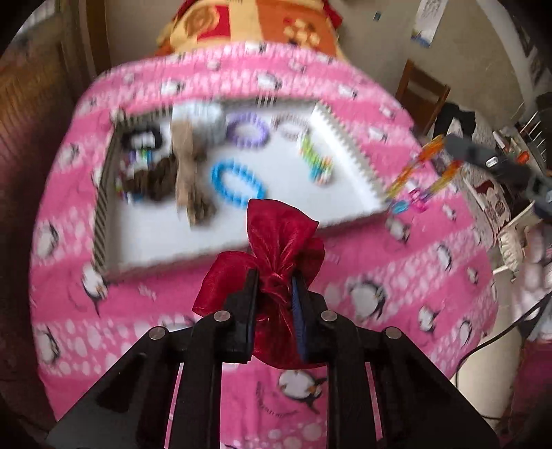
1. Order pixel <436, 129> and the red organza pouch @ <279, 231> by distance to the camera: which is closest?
The red organza pouch @ <279, 231>
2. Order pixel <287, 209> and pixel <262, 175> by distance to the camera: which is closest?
Pixel <287, 209>
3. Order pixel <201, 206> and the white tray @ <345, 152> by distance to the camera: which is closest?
Pixel <201, 206>
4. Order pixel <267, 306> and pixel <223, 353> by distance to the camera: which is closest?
Pixel <223, 353>
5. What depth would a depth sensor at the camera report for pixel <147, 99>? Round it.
Approx. 11 inches
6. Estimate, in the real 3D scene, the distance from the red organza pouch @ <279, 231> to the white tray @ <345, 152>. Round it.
Approx. 9 inches
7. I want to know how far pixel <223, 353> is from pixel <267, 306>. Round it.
Approx. 2 inches
